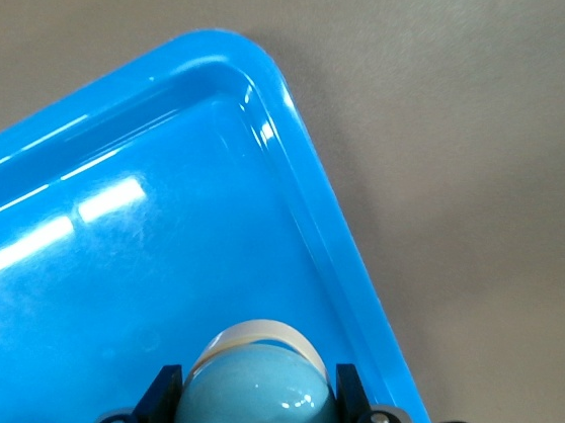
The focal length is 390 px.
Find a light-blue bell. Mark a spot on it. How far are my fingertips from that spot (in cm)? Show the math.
Where the fingertips would meet: at (258, 380), depth ≈ 16.4 cm
Light-blue bell: at (257, 409), depth ≈ 12.4 cm
Forward = object depth - fingertip depth = 12.4 - 16.4 = -4.0 cm
Right of the fingertips ≈ 0.2 cm
Down from the fingertips ≈ -0.5 cm
Distance = sqrt(forward^2 + right^2 + down^2) = sqrt((-4.0)^2 + 0.2^2 + (-0.5)^2) = 4.0 cm
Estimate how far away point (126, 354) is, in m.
0.246
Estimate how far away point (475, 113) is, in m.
0.201
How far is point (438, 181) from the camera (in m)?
0.211
